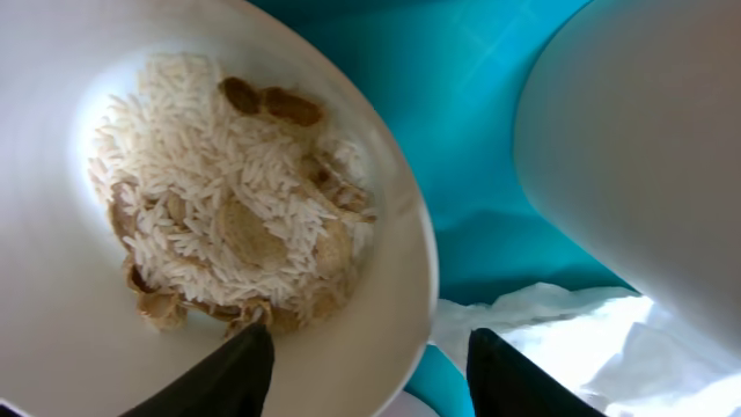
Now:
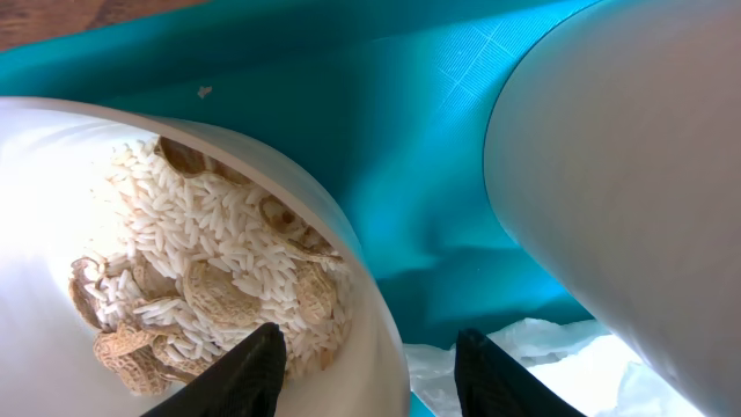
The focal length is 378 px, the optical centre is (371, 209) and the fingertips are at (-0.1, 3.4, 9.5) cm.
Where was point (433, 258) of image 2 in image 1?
[456, 220]
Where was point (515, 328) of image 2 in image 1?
[528, 291]
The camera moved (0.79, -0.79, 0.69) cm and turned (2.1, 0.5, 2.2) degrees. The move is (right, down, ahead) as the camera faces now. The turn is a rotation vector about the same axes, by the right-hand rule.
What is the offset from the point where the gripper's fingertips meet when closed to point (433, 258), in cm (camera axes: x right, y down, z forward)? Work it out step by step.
Same point in image 1: (456, 220)
Lens distortion: small
Corrected for the turn = (456, 220) rotated by (-2.1, -0.5, -2.2) degrees = (453, 231)
Parallax in y = 231 - 258 = -27 px
Pixels from centre = 231 - 209 = 22 px
Depth = (focal length × move down - pixels from centre × move ahead) / parallax = (378 × (-0.79) - 22 × 0.69) / (-27) = (-298.62 - 15.18) / (-27) = -313.8 / (-27) = 11.6 cm
Right of the camera = (x - centre x) × depth / focal length = (433 - 371) × 11.6 / 378 = 1.9 cm
Down from the camera = (y - centre y) × depth / focal length = (258 - 209) × 11.6 / 378 = 1.5 cm
Offset = (right, down, depth) - fingertips = (1.9, 1.5, 11.6) - (-0.1, 3.4, 9.5) = (2.0, -1.9, 2.1) cm
Between the fingers? no
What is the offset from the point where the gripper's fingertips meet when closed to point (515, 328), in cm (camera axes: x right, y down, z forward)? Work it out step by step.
Same point in image 1: (528, 291)
Lens distortion: small
Corrected for the turn = (528, 291) rotated by (-2.1, -0.5, -2.2) degrees = (529, 299)
Parallax in y = 299 - 328 = -29 px
Pixels from centre = 299 - 209 = 90 px
Depth = (focal length × move down - pixels from centre × move ahead) / parallax = (378 × (-0.79) - 90 × 0.69) / (-29) = (-298.62 - 62.1) / (-29) = -360.72 / (-29) = 12.4 cm
Right of the camera = (x - centre x) × depth / focal length = (515 - 371) × 12.4 / 378 = 4.7 cm
Down from the camera = (y - centre y) × depth / focal length = (328 - 209) × 12.4 / 378 = 3.9 cm
Offset = (right, down, depth) - fingertips = (4.7, 3.9, 12.4) - (-0.1, 3.4, 9.5) = (4.8, 0.5, 2.9) cm
Between the fingers? no
